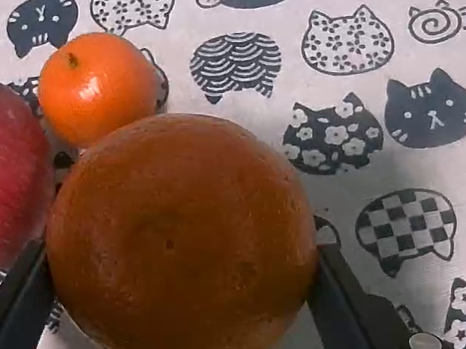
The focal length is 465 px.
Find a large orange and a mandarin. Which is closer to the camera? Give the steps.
Large orange: pixel (181, 242), depth ≈ 8.9 cm
Mandarin: pixel (94, 85), depth ≈ 16.3 cm
Comparison: 8.9 < 16.3
Closer: large orange
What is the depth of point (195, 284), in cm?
8.8
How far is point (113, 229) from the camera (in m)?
0.093
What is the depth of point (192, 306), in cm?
8.8
